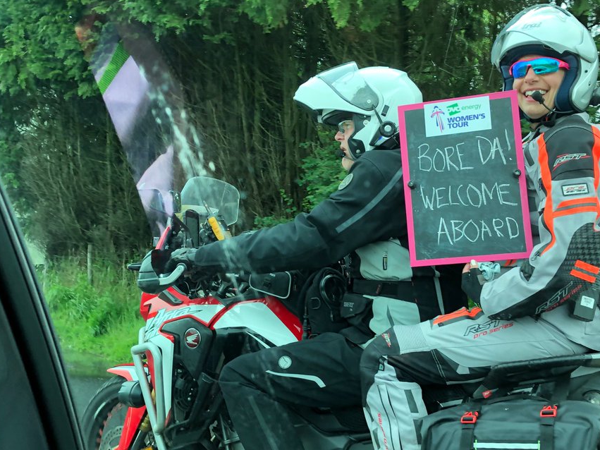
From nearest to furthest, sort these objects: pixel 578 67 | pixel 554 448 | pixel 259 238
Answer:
1. pixel 554 448
2. pixel 578 67
3. pixel 259 238

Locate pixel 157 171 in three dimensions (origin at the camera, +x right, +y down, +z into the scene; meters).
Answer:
(-0.35, -0.13, 1.94)

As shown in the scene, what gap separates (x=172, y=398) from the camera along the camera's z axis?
249 centimetres

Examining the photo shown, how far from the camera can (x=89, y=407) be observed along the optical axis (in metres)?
2.68

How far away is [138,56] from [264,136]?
1.30ft

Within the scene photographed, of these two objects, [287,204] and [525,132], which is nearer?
[525,132]

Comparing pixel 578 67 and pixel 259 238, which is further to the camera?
pixel 259 238

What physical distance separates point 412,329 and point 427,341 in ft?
0.24

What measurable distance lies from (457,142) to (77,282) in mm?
1026

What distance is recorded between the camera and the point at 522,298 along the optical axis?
1750 millimetres

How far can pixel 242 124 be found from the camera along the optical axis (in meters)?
2.04

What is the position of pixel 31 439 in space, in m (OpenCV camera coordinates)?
(-0.57, 0.46, 1.68)

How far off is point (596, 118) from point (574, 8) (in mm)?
296

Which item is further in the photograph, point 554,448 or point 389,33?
point 389,33

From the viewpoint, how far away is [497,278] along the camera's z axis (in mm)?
1788

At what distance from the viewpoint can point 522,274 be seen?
175cm

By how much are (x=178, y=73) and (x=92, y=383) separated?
964mm

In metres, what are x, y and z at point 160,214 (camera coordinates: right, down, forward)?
(-0.38, -0.03, 2.14)

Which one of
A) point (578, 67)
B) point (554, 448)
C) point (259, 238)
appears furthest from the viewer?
point (259, 238)

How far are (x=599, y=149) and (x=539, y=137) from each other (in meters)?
0.14

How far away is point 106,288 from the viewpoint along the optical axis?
7.38 ft

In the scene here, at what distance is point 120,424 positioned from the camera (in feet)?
8.82

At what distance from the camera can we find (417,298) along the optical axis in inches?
84.1
